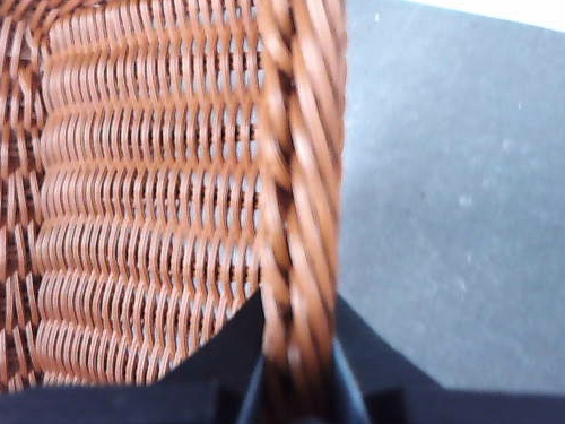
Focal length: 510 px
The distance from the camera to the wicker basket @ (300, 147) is 3.6 in.
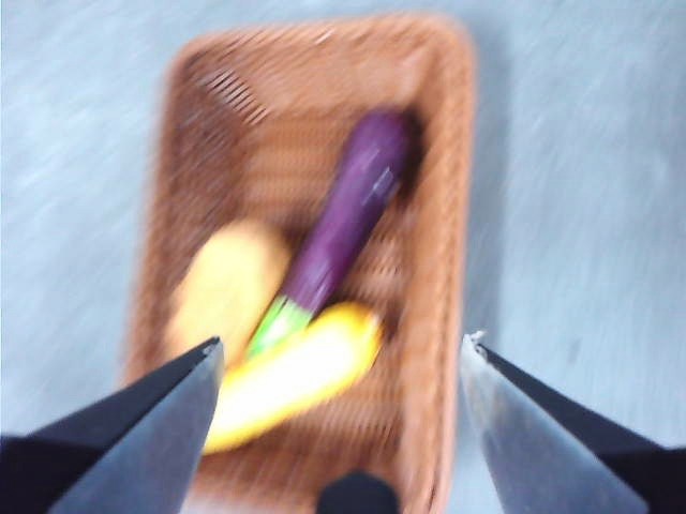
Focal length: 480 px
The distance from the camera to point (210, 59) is 12.2 in.
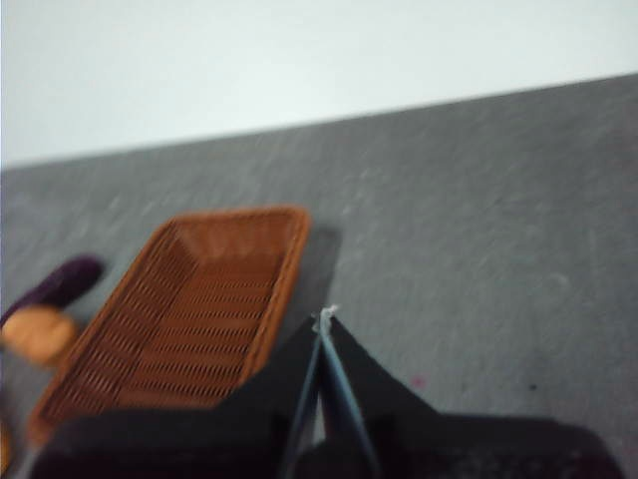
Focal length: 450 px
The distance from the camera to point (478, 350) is 15.3 in.
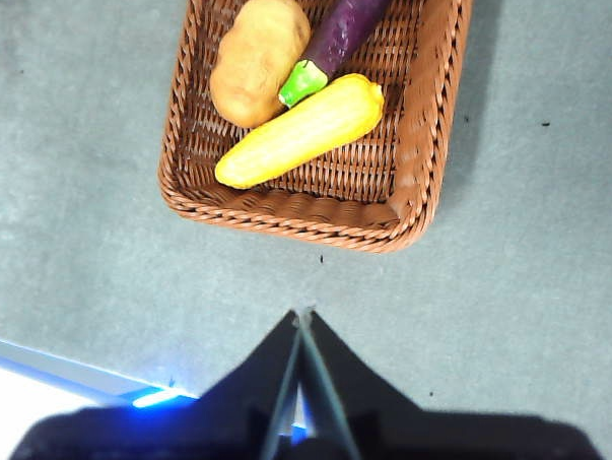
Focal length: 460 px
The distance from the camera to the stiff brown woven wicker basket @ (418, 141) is 11.7 in.
